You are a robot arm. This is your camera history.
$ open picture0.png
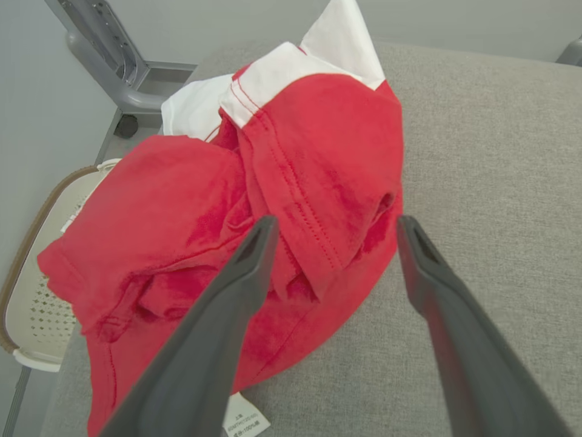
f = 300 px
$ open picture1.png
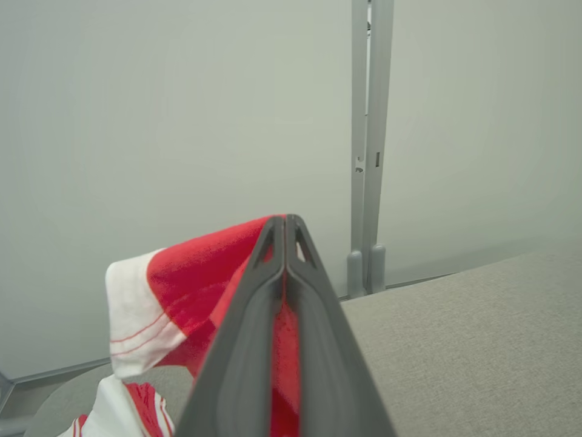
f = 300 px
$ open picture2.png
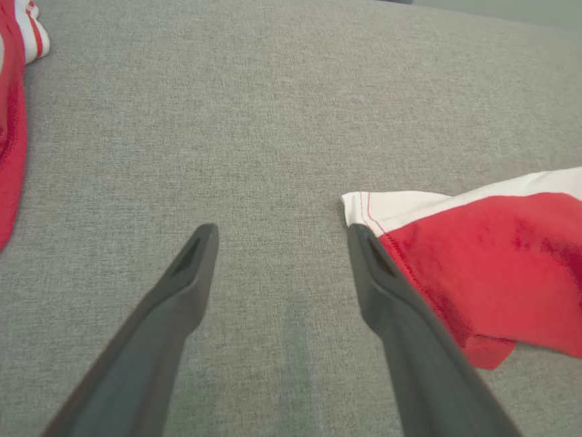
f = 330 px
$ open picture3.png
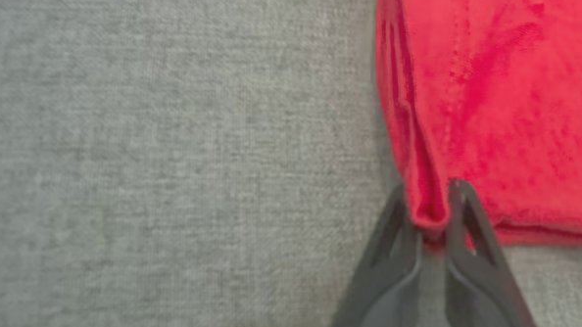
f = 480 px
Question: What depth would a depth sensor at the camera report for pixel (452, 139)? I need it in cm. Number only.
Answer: 9.8

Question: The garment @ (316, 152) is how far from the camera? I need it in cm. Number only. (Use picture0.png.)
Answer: 14.3

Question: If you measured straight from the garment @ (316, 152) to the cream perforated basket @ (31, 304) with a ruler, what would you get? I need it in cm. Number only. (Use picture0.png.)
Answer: 55.4

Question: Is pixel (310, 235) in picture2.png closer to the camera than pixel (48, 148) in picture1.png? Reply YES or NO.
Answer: YES.

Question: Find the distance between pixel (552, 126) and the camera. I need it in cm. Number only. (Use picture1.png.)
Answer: 71.3

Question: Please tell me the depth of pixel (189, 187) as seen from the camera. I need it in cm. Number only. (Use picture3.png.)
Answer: 10.3

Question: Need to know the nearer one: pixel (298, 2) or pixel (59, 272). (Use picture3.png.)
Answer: pixel (59, 272)

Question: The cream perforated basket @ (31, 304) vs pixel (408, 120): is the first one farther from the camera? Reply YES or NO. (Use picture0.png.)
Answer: YES.

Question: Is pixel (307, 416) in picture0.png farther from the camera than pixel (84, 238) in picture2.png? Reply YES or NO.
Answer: YES.

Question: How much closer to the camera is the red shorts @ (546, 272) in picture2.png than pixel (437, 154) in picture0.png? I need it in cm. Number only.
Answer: 7.4

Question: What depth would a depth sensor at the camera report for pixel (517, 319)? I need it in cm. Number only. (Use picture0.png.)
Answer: 18.1

